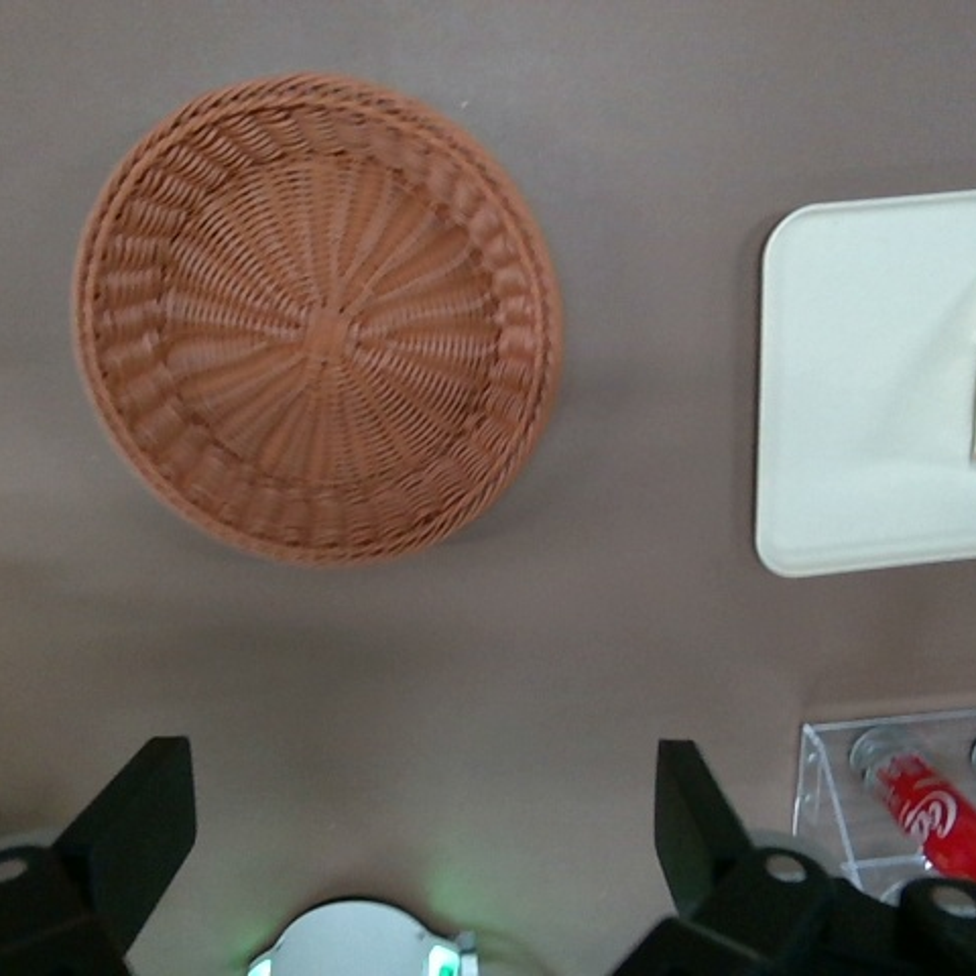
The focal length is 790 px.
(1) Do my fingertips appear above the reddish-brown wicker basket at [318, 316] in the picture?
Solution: no
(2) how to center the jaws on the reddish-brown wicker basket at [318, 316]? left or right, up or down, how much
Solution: 0.097 m left, 0.111 m up
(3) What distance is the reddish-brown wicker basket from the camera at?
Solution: 0.511 m
